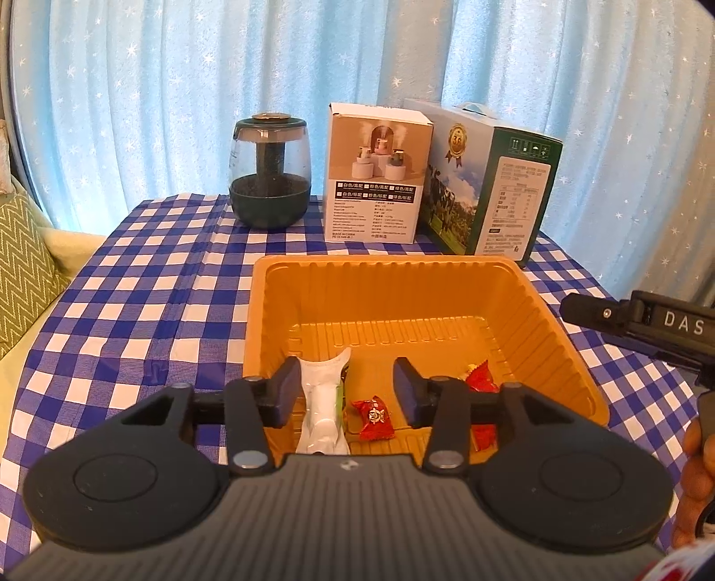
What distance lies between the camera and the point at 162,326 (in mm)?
307

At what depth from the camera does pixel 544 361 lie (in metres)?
0.267

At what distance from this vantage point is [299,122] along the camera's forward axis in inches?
17.21

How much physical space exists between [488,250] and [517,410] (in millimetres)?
390

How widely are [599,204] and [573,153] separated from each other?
0.543 ft

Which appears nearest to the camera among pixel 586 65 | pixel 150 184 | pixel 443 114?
pixel 443 114

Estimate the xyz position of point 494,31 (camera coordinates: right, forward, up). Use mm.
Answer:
(304, 497, 525)

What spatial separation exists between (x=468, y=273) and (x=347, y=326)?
0.138 meters

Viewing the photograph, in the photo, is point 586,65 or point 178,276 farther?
point 586,65

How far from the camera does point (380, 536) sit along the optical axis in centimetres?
4.1

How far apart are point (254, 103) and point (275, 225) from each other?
362 millimetres

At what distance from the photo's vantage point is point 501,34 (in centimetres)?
48.9

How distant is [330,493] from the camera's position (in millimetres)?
51

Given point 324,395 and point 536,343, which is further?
point 536,343

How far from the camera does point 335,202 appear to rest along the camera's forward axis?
1.475 feet

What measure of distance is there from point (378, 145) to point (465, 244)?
0.171 m

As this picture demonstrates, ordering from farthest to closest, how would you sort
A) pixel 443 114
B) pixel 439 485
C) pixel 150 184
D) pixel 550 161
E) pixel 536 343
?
pixel 150 184
pixel 443 114
pixel 550 161
pixel 536 343
pixel 439 485

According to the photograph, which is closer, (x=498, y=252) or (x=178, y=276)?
(x=178, y=276)

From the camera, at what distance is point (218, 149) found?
72.2 centimetres

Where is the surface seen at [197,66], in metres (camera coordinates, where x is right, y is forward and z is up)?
(-0.349, 0.596, 0.500)

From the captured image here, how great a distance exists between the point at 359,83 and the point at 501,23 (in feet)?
1.159

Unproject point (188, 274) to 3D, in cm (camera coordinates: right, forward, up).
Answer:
(-19.9, 38.2, 1.1)

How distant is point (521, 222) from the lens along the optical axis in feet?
1.351
